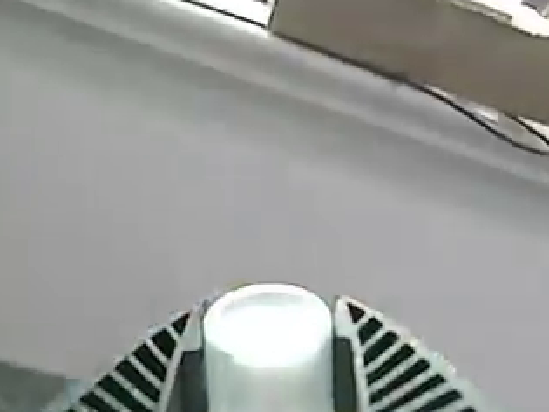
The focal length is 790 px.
Input: Let me know the depth of point column 433, row 233. In inches, please. Number only.
Output: 21.9
Input: Say the depth of point column 194, row 137. In inches, please. Number only.
Output: 20.1
Input: camera-to-point column 101, row 65 minus camera-to-point column 169, row 2? In inches, please. Number only.
Output: 3.2
Input: Depth of point column 101, row 294 from the viewer? In inches, please. Number only.
Output: 21.1
Input: What depth would a depth sensor at the camera report for point column 47, row 93? In inches, please. Number only.
Output: 19.2
